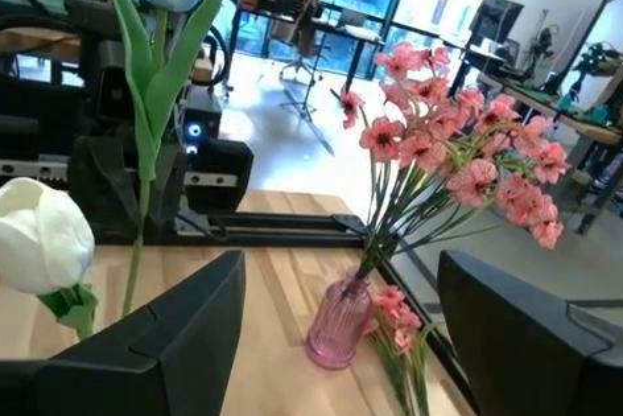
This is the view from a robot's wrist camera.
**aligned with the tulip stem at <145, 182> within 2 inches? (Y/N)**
N

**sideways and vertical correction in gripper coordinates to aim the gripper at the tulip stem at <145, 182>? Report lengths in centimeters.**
It's 10.4 centimeters left and 2.1 centimeters down.

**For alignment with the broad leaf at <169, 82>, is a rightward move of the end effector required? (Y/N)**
N

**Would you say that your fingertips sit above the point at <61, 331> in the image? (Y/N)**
Y.

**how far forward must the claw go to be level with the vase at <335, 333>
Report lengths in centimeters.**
That'd be 32.6 centimeters.

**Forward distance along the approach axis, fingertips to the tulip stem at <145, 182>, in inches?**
5.2 inches forward.

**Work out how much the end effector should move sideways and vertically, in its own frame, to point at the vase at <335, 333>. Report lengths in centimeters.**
It's 1.7 centimeters right and 27.3 centimeters down in the gripper's frame.

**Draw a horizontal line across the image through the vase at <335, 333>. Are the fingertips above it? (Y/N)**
Y.

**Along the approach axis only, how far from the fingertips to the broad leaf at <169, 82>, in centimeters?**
About 13.3 centimeters along the axis.

